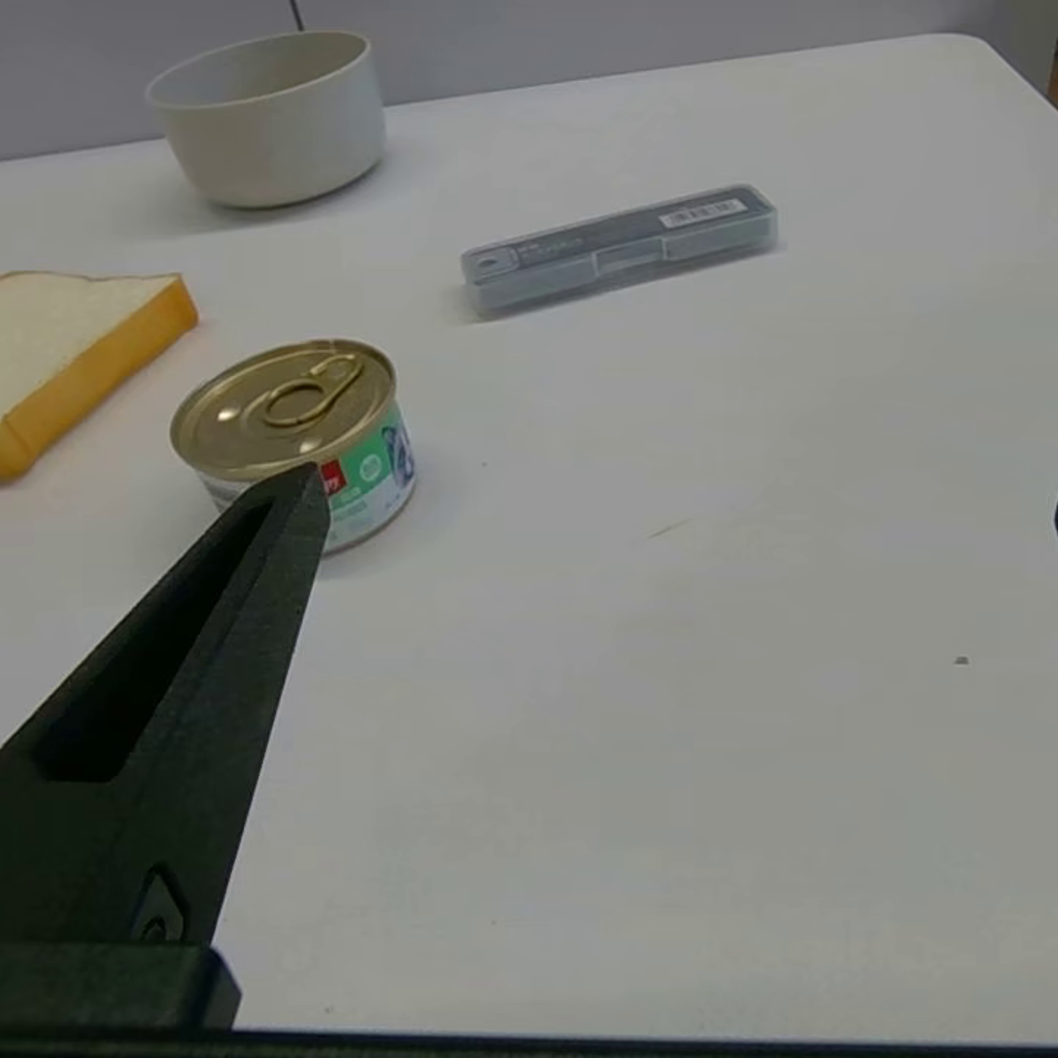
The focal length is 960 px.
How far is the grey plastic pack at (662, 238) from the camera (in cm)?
38.0
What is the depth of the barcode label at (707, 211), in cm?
39.7
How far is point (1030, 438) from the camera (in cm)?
28.4
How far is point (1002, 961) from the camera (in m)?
0.176
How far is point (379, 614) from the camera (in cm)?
26.4
